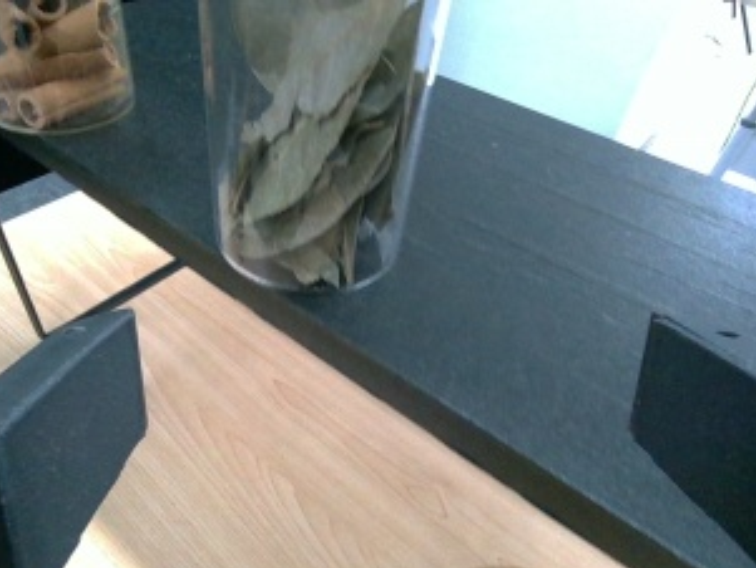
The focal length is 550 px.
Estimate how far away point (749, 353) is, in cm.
7.7
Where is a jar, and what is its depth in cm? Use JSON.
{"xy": [317, 66], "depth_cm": 13.3}
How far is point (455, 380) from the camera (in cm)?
15.3
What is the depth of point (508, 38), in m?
1.58
